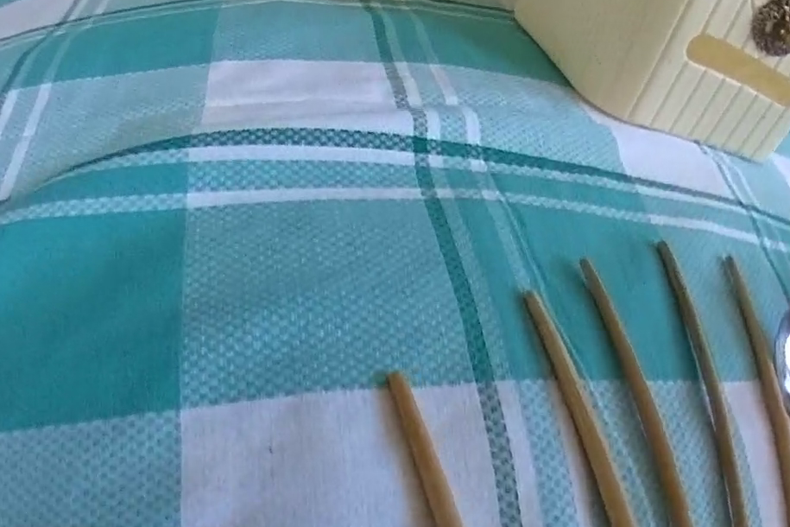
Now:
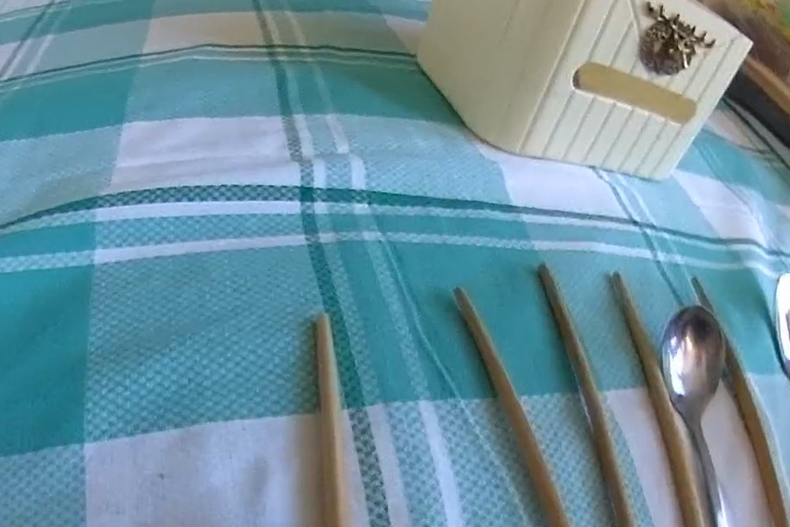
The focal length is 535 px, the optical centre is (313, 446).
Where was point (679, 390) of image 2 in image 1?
[788, 387]
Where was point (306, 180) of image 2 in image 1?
[419, 129]
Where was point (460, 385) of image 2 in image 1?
[588, 365]
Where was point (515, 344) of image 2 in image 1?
[640, 323]
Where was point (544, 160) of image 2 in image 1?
[651, 130]
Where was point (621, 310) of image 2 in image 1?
[735, 296]
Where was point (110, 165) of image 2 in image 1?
[198, 104]
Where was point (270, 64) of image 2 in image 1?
[363, 9]
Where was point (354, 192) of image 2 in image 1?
[469, 146]
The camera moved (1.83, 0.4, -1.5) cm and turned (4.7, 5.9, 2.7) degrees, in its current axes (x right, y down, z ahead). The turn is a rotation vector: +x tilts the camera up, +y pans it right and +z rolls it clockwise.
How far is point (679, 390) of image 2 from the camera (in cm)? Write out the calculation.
Match in image 1: (788, 387)
Lens distortion: too large to triangulate
Depth by eye ≈ 17.3 cm
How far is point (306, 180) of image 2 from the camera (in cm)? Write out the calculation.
Match in image 1: (419, 129)
Lens distortion: too large to triangulate
Depth by eye ≈ 19.8 cm
